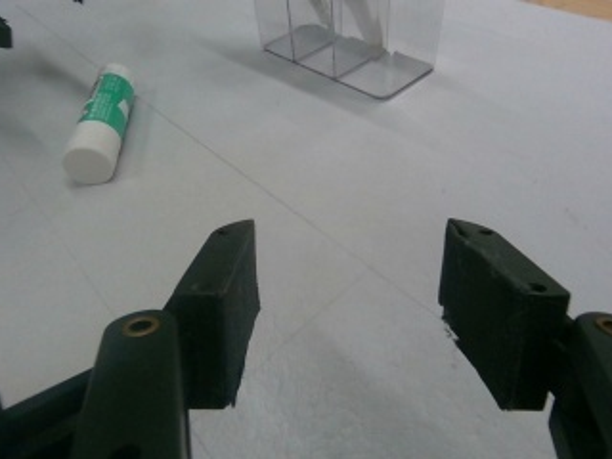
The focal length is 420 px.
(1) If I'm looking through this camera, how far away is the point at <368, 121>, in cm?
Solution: 25.1 centimetres
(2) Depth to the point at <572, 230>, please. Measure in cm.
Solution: 18.3 centimetres
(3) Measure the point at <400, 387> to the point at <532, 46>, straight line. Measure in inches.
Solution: 10.8 inches
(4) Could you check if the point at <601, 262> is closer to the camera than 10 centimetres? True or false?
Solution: false
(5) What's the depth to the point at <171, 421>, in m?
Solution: 0.050 metres
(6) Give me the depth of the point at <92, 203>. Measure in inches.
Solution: 8.8 inches
